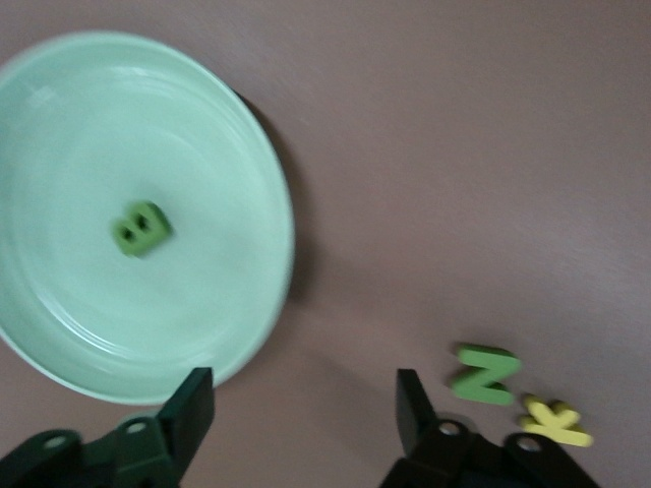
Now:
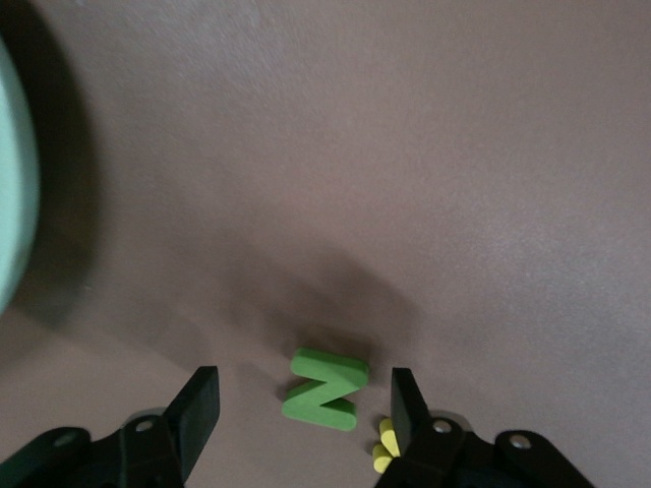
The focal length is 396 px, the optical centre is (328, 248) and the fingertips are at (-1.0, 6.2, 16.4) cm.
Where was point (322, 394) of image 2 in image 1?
[483, 378]
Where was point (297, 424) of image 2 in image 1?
[465, 402]
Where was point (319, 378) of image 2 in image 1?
[482, 365]
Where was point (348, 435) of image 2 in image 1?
[503, 409]
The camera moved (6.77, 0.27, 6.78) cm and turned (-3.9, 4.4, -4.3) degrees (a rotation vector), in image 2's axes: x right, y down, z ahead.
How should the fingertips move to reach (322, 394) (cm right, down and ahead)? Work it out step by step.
Same point in image 1: (483, 378)
Lens distortion: small
Without the rotation = (483, 378) rotated by (3.9, -4.4, 4.3) degrees = (438, 355)
Shift in x = 438 − 322 = 116 px
Pixels from centre = 438 − 328 = 110 px
Depth = (focal length × move right − pixels from centre × move ahead) ÷ shift = (396 × 6.77 − 110 × 6.78) ÷ 116 = (2680.92 − 745.8) ÷ 116 = 1935.12 ÷ 116 = 16.7 cm
Right of the camera = (x − centre x) × depth ÷ focal length = (322 − 328) × 16.7 ÷ 396 = -0.3 cm
Down from the camera = (y − centre y) × depth ÷ focal length = (394 − 248) × 16.7 ÷ 396 = 6.2 cm
Offset = (right, down, depth) − fingertips = (-0.3, 6.2, 16.7) − (-1.0, 6.2, 16.4) = (0.7, 0.0, 0.3) cm
Is that point where the fingertips would close? yes
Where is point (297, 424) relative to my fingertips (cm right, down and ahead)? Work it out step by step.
Same point in image 1: (465, 402)
Lens distortion: small
Without the rotation = (465, 402) rotated by (3.9, -4.4, 4.3) degrees = (419, 377)
Shift in x = 419 − 297 = 122 px
Pixels from centre = 419 − 328 = 91 px
Depth = (focal length × move right − pixels from centre × move ahead) ÷ shift = (396 × 6.77 − 91 × 6.78) ÷ 122 = (2680.92 − 616.98) ÷ 122 = 2063.94 ÷ 122 = 16.9 cm
Right of the camera = (x − centre x) × depth ÷ focal length = (297 − 328) × 16.9 ÷ 396 = -1.3 cm
Down from the camera = (y − centre y) × depth ÷ focal length = (424 − 248) × 16.9 ÷ 396 = 7.5 cm
Offset = (right, down, depth) − fingertips = (-1.3, 7.5, 16.9) − (-1.0, 6.2, 16.4) = (-0.3, 1.3, 0.5) cm
Is that point where the fingertips would close? maybe
